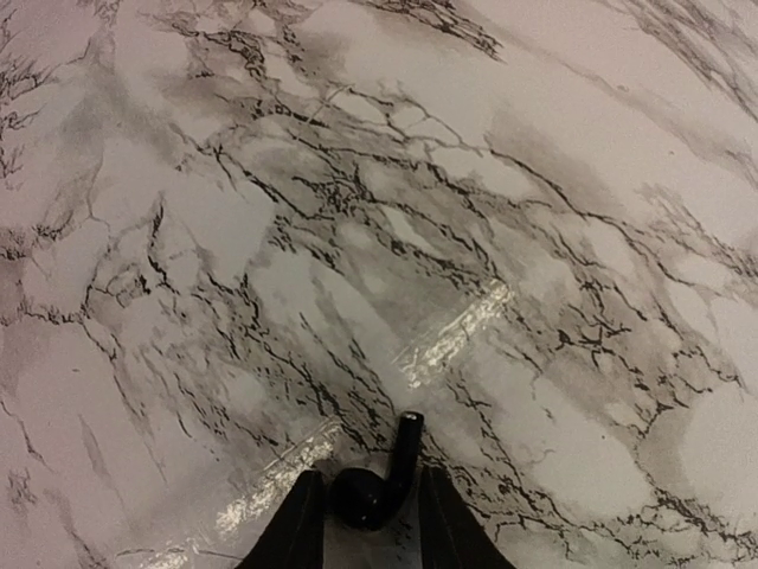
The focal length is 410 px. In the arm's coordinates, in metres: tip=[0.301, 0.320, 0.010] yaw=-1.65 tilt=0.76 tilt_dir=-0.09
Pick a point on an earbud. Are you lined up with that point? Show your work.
Earbud: at (364, 500)
Where the gripper would land if lowered straight down: (373, 487)
Offset right in the picture ~ -0.002 m
Offset up in the picture ~ -0.004 m
Picture right, in the arm's axes = (cos(yaw), sin(yaw)) = (cos(-1.65), sin(-1.65)) = (-0.079, -0.997)
Picture up, in the arm's axes = (-sin(yaw), cos(yaw)) = (0.997, -0.079)
Move = offset right * picture right + offset up * picture up = -0.002 * (-0.079, -0.997) + (-0.004) * (0.997, -0.079) = (-0.004, 0.002) m
Target = tip + move = (0.301, 0.320) + (-0.004, 0.002) = (0.297, 0.322) m
Length of the move = sqrt((-0.004)**2 + 0.002**2) = 0.004 m
Lined up (within 0.02 m)? 0.004 < 0.02, so yes
